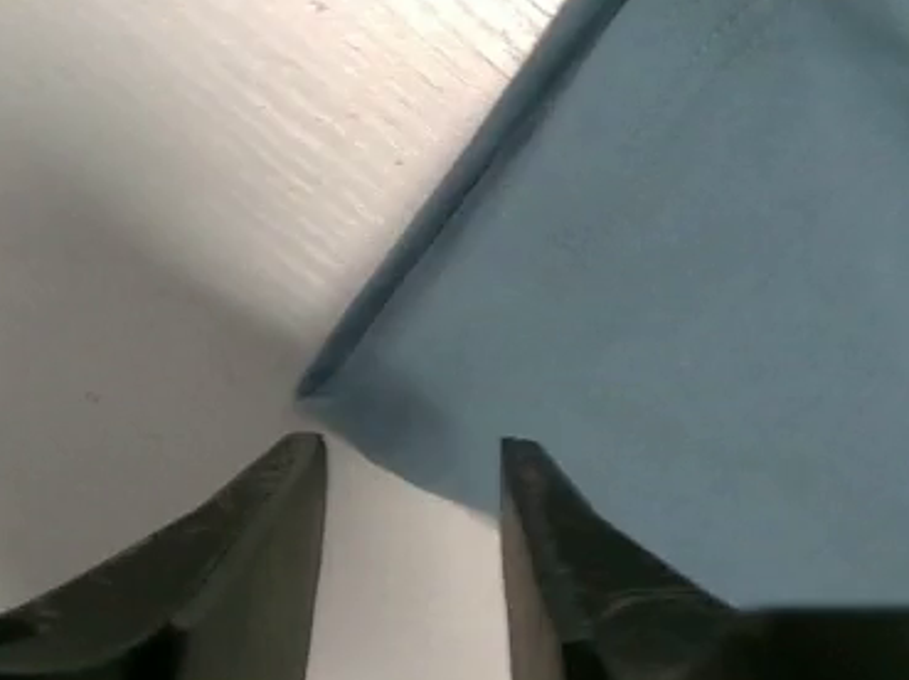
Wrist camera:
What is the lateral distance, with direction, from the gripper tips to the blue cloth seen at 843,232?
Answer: Right: 8.8 centimeters
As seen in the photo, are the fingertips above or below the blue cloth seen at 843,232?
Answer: Below
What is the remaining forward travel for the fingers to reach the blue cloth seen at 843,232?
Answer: 6.5 centimeters
